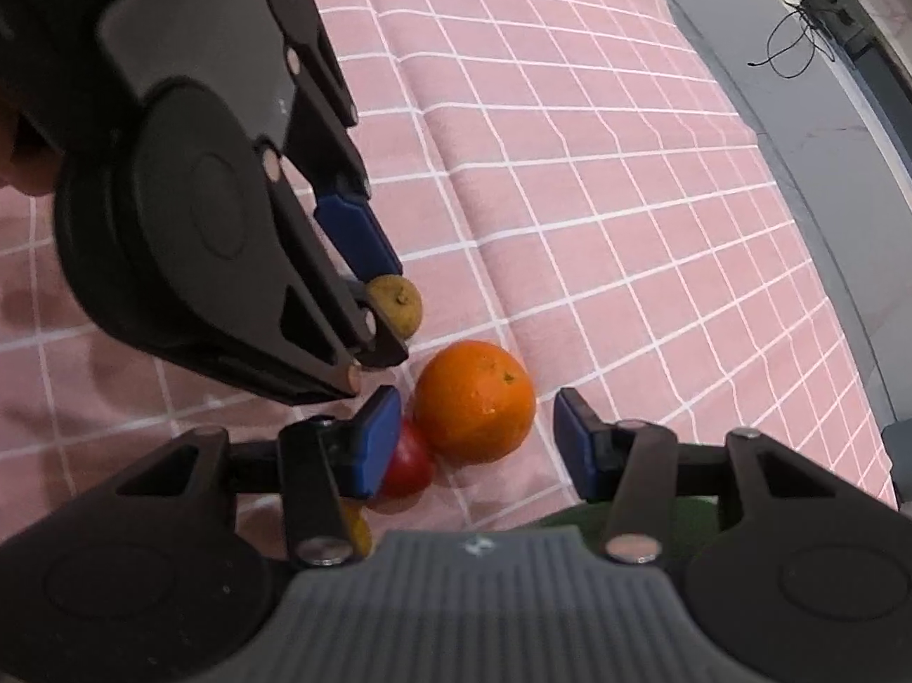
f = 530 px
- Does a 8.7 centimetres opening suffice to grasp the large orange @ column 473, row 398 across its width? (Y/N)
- Y
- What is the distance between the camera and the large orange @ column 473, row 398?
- About 0.177 metres
